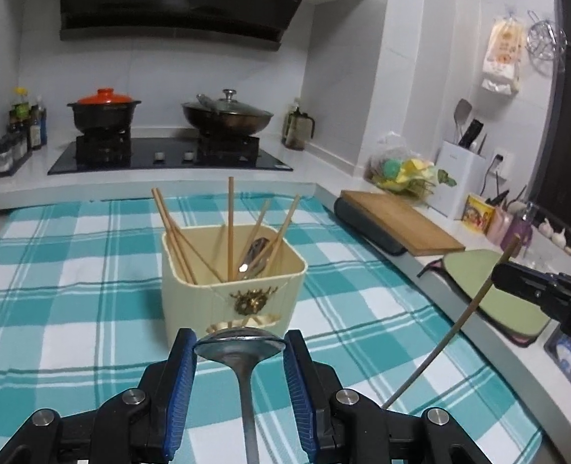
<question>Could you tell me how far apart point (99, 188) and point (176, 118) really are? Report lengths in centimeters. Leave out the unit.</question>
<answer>65.8</answer>
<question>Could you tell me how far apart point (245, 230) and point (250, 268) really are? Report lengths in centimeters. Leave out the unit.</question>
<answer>5.6</answer>
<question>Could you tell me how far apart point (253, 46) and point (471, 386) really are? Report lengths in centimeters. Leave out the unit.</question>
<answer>137.4</answer>
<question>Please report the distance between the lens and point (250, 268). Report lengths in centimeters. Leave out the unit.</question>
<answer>42.5</answer>
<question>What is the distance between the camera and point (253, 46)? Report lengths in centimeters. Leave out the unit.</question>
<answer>117.0</answer>
